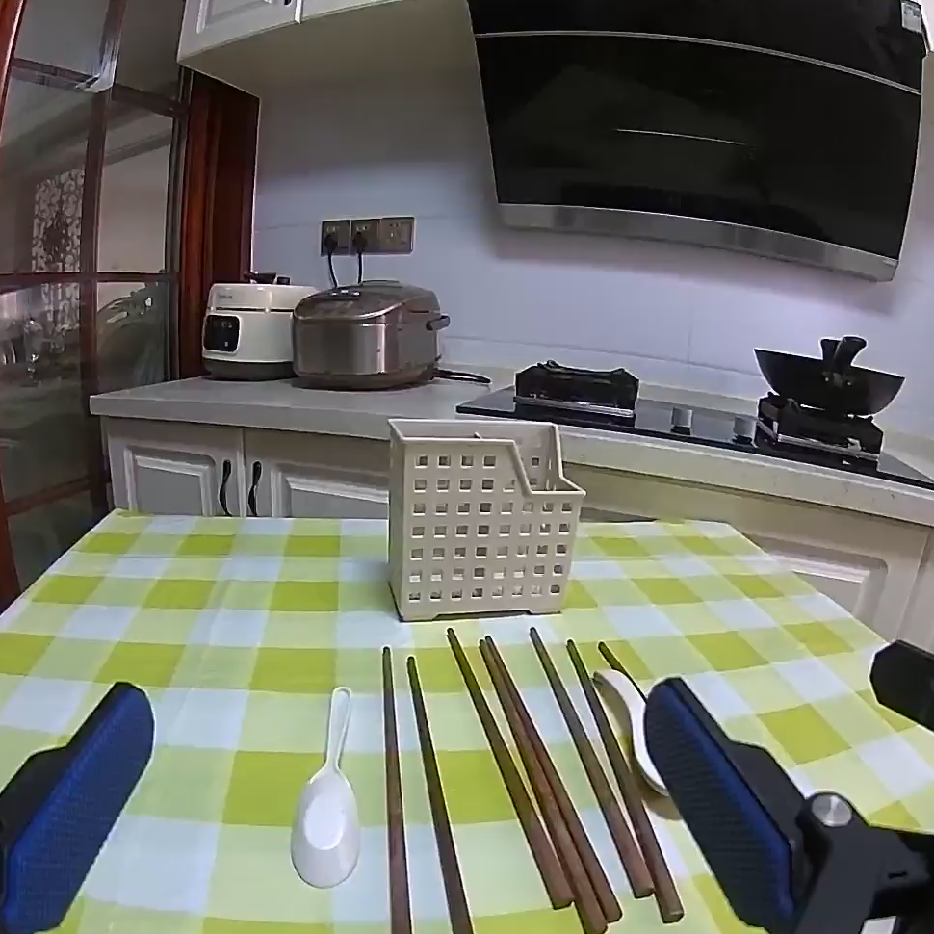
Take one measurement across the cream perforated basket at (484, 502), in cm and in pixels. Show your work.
True size ≈ 16.6 cm
Opposite edges: (485, 419), (488, 614)
Size in pixels = sqrt((488 - 485)^2 + (614 - 419)^2) = 195 px
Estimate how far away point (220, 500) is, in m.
1.07
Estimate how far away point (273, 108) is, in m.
1.38
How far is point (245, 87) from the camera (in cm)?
128.9
